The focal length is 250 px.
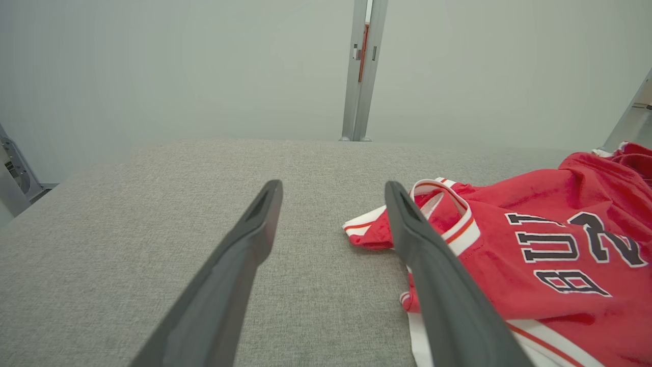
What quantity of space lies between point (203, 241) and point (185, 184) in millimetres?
108

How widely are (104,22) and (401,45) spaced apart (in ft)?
2.393

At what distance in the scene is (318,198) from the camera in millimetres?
291

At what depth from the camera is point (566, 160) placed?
35.3 centimetres

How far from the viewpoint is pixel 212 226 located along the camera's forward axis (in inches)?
9.72

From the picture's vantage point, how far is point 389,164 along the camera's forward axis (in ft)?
1.217

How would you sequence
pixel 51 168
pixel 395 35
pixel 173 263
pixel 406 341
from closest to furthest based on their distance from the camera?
1. pixel 406 341
2. pixel 173 263
3. pixel 395 35
4. pixel 51 168

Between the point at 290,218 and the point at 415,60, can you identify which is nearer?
the point at 290,218

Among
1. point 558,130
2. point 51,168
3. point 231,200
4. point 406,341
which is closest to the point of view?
point 406,341

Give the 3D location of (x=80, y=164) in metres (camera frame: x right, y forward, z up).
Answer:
(-0.753, 0.727, 0.032)

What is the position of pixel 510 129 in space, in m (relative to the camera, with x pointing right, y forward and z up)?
(0.621, 0.819, 0.155)

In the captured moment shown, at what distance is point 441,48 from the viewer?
662 millimetres

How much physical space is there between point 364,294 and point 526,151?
18.86 inches

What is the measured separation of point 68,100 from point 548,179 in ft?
3.440

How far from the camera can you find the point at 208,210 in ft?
0.871

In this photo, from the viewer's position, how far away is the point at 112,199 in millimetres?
279

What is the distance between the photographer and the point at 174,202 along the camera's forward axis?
0.274 meters

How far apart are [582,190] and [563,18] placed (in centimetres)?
66.1

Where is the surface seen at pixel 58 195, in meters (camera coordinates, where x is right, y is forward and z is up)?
(-0.334, 0.292, -0.026)

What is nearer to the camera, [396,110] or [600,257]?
[600,257]

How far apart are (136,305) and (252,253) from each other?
17.6cm

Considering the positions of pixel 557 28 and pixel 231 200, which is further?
pixel 557 28

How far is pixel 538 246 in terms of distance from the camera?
0.219 meters
